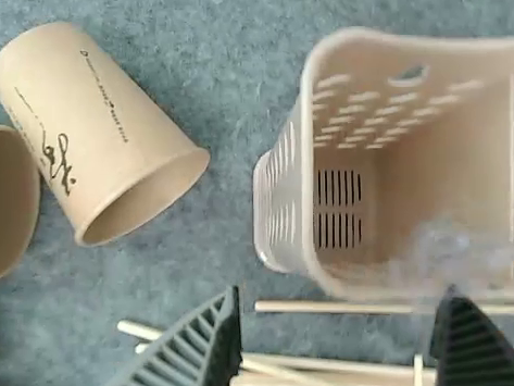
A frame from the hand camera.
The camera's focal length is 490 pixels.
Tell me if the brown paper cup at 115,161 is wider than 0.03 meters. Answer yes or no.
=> Yes
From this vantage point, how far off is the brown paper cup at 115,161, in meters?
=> 0.202
